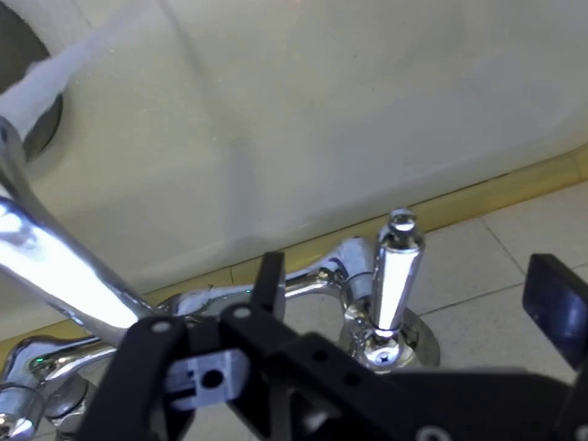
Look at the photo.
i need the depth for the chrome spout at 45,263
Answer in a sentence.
The range from the camera to the chrome spout at 45,263 is 15.9cm.
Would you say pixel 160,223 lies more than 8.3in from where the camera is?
Yes.
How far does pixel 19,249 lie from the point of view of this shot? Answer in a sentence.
The distance from the camera to pixel 19,249 is 15.4cm.
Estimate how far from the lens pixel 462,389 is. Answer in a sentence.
Pixel 462,389 has a depth from the camera of 8.9cm.
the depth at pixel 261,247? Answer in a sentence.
The distance from the camera to pixel 261,247 is 43.8cm.
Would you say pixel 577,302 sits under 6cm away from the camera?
No.
